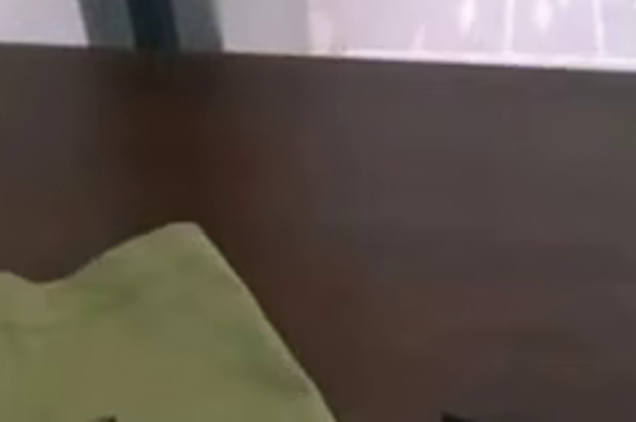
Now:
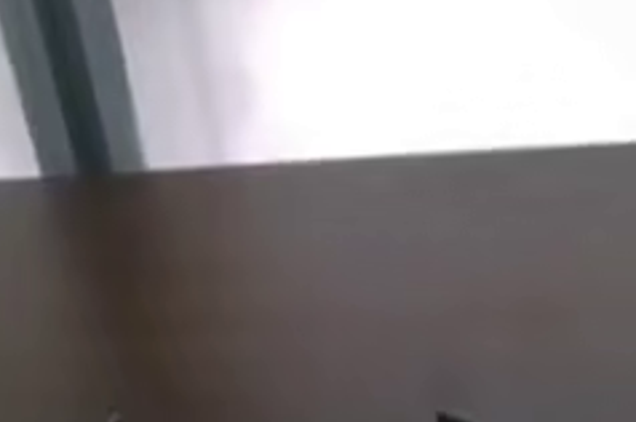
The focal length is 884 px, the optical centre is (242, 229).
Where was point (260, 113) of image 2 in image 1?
[379, 2]
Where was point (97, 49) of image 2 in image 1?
out of view
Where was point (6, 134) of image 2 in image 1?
out of view
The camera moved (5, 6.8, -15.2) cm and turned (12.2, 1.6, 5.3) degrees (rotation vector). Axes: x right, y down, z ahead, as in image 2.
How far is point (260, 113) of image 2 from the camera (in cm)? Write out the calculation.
In image 1: (379, 2)
Lens distortion: small
Corrected for the turn = (379, 2) rotated by (-12.2, -1.6, -5.3) degrees = (338, 185)
Disparity in x = 338 − 260 = 78 px
Pixels from centre = 338 − 242 = 96 px
Depth = (focal length × move right − pixels from centre × move ahead) ÷ disparity = (884 × 5 − 96 × (-15.2)) ÷ 78 = (4420 − (-1459.2)) ÷ 78 = 5879.2 ÷ 78 = 75.4 cm
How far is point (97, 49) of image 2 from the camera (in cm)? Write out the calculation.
In image 1: out of view, so can't triangulate
Depth by eye ≈ 75.4 cm
